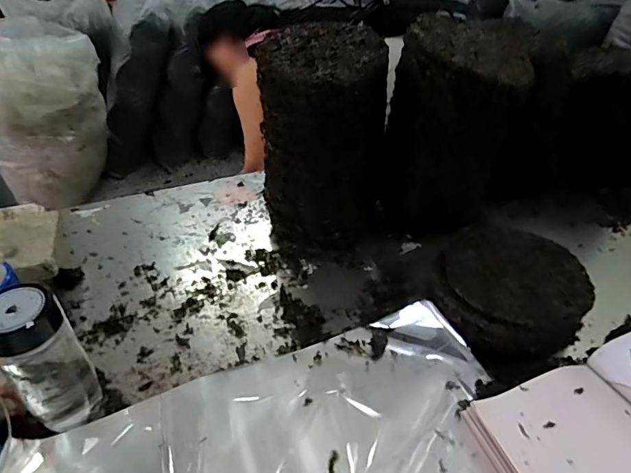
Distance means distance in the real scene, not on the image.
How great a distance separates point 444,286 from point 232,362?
0.31 m

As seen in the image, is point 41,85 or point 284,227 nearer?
point 284,227

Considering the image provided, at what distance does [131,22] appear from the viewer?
201.5 centimetres

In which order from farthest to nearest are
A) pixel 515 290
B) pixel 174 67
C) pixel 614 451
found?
pixel 174 67 → pixel 515 290 → pixel 614 451

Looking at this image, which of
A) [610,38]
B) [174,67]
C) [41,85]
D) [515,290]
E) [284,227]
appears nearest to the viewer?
[515,290]

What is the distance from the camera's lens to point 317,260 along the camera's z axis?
777 millimetres

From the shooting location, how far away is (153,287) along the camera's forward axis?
0.73m

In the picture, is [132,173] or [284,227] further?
[132,173]

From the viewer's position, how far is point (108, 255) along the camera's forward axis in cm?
80.1

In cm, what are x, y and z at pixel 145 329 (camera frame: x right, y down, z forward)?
(-24.8, 13.5, 66.4)

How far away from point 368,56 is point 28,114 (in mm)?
1676

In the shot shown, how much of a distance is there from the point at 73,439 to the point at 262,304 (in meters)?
0.29

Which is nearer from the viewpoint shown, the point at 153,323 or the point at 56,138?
the point at 153,323

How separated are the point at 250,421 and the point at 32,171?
1864mm

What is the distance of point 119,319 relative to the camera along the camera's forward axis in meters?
0.68

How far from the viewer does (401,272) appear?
2.415 ft

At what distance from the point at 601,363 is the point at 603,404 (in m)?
0.07

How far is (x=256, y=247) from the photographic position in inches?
32.21

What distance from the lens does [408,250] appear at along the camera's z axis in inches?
31.69

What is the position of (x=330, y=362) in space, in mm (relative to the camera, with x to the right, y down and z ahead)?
(20, 167, 607)

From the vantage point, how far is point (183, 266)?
0.77m

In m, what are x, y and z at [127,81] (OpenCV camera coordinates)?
(-0.858, -0.707, 2.088)

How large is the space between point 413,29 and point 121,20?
1889 mm
